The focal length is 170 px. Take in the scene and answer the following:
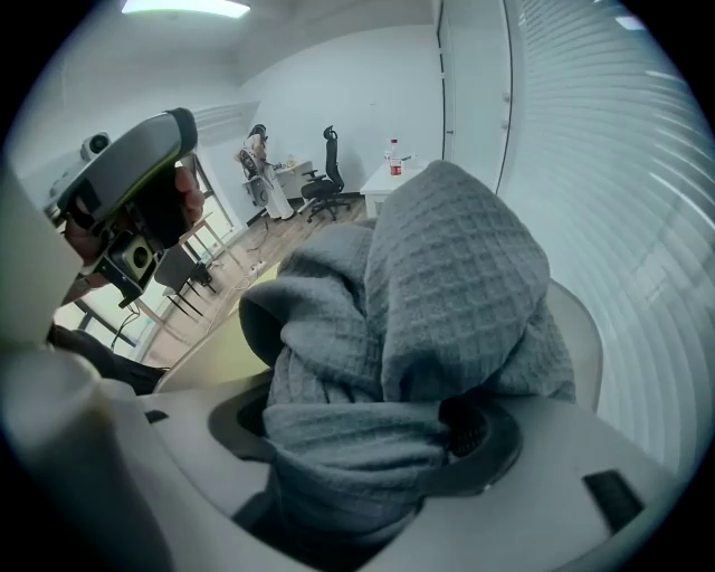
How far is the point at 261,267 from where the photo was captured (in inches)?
72.19

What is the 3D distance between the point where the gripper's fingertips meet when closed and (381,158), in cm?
283.4

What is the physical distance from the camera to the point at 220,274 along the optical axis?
195.1 centimetres

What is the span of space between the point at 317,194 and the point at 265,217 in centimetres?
154.5

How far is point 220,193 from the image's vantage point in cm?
220.0

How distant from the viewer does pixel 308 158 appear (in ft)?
7.609

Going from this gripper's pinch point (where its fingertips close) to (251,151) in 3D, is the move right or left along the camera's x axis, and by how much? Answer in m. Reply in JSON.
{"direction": "left", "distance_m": 1.413}

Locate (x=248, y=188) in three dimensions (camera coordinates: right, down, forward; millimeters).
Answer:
(-2025, -1832, 2507)

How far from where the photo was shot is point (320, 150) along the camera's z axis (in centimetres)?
218.5

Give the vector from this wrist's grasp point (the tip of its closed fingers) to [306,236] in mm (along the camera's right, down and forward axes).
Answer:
(-687, -739, 2014)

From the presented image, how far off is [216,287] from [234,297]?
0.506 metres

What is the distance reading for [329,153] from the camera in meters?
1.857

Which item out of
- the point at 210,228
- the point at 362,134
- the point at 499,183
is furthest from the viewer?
the point at 362,134

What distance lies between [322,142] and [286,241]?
65.05 inches

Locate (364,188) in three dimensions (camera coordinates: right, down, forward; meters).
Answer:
(0.029, -0.547, 0.846)

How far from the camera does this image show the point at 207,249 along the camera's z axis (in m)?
2.095

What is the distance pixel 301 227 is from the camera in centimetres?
232.0

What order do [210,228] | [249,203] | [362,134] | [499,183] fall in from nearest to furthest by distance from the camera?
[499,183], [210,228], [362,134], [249,203]

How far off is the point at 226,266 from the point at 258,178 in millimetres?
1372

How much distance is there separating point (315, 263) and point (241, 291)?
1992 mm

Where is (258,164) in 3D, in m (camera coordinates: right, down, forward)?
(-1.377, -1.692, 1.810)

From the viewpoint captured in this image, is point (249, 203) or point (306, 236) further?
point (249, 203)

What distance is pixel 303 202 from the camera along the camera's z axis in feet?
9.579

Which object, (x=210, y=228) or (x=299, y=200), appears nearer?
(x=210, y=228)

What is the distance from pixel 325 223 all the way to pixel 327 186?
1.700 feet

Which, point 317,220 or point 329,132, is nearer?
point 329,132
